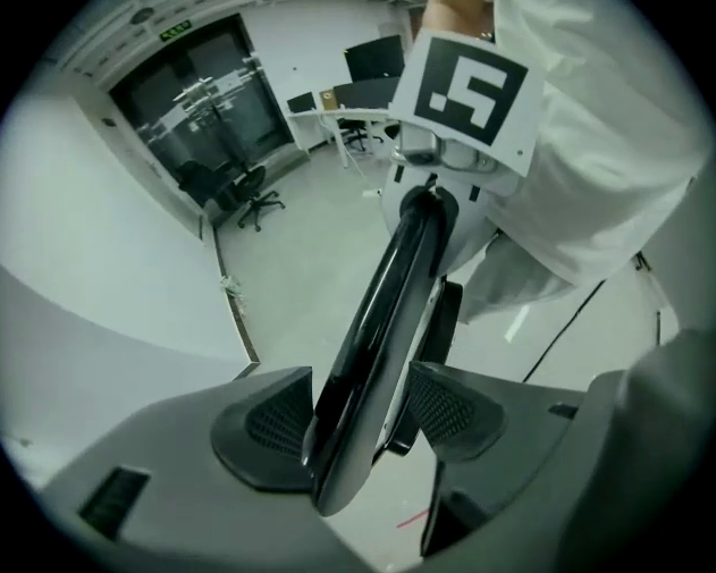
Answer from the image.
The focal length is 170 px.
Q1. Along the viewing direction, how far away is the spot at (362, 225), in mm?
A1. roughly 1429 mm

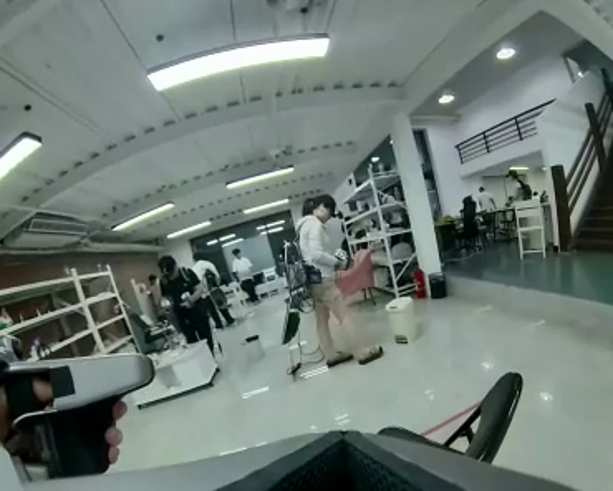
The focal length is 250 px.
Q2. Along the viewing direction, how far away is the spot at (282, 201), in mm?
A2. roughly 4934 mm

